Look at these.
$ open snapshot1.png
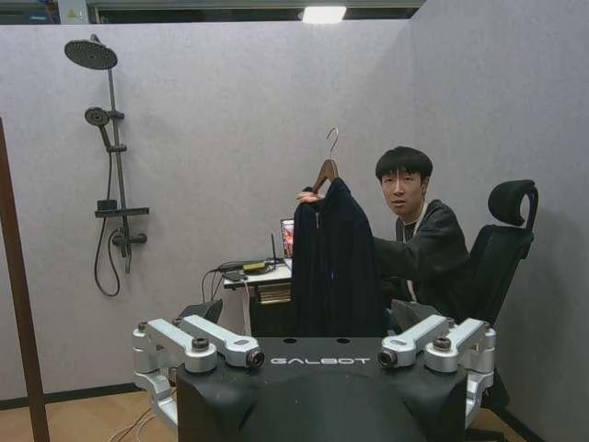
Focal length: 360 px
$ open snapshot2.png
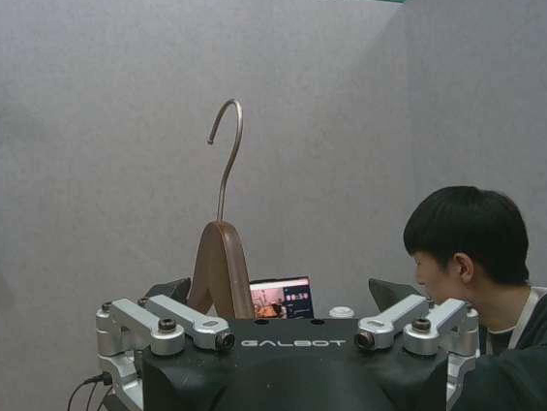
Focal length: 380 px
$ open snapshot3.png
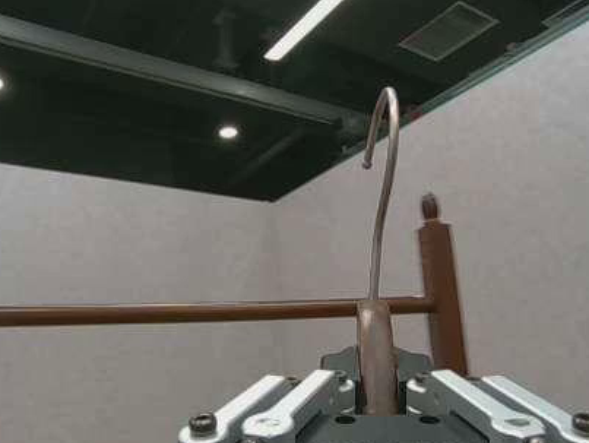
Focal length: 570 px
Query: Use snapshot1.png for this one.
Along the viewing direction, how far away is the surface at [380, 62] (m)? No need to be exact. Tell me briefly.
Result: 2.2 meters or so.
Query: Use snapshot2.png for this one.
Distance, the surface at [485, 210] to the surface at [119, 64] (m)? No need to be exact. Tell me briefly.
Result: Around 1.3 meters, point to point.
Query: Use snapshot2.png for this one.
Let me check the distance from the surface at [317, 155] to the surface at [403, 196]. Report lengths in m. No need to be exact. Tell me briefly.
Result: About 0.4 meters, straight-line.
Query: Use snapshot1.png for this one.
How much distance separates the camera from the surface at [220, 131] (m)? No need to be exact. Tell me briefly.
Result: Around 2.1 meters.
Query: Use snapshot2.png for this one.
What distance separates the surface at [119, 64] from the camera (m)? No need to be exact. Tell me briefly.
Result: Looks like 1.4 meters.
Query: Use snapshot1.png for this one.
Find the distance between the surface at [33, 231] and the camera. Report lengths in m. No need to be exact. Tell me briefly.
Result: Maybe 2.1 meters.
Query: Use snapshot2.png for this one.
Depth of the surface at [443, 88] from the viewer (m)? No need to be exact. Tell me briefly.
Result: Maybe 1.5 meters.
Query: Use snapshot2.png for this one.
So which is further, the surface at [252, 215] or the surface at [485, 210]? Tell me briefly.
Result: The surface at [252, 215] is farther.
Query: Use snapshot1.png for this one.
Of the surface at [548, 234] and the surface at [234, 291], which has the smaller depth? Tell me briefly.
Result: The surface at [548, 234] is the nearer one.
